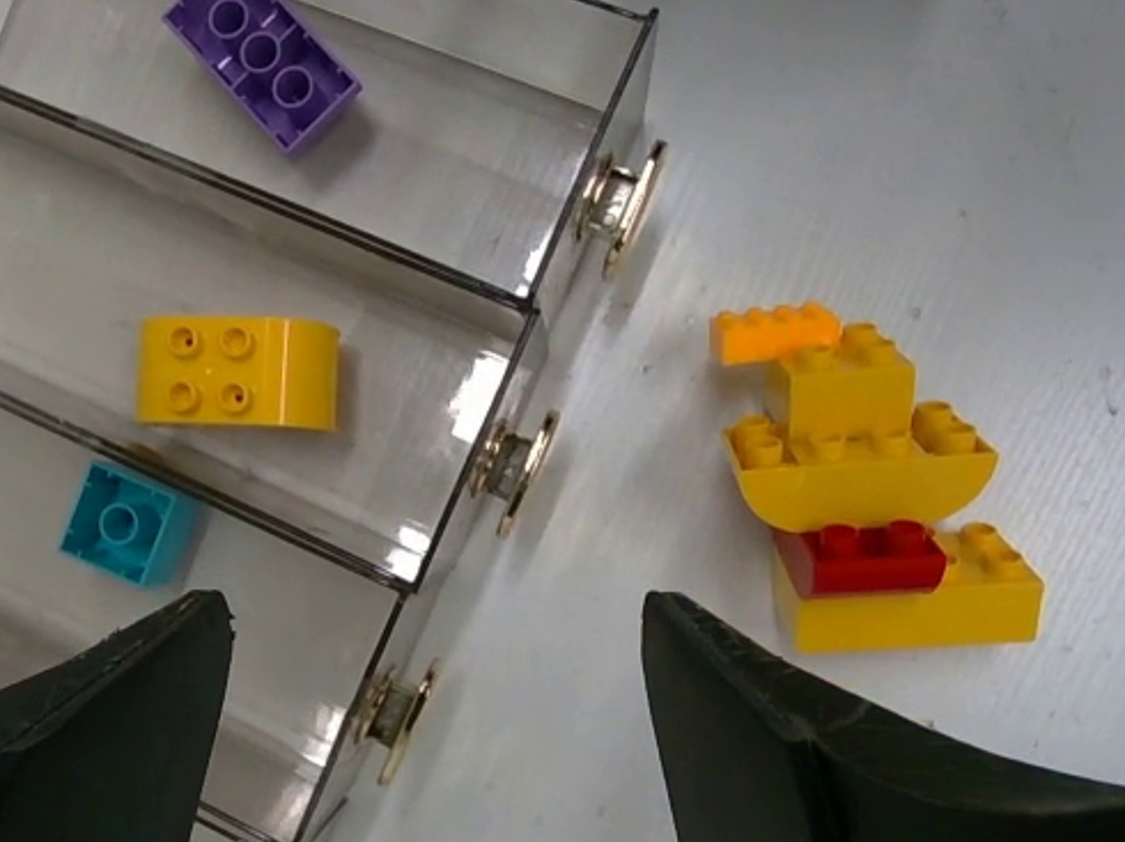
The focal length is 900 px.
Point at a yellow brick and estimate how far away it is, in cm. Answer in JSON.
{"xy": [235, 372], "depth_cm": 26.0}
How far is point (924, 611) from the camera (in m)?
0.241
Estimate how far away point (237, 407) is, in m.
0.257
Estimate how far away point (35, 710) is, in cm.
9.4
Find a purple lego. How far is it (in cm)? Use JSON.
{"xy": [230, 19], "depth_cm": 28.3}
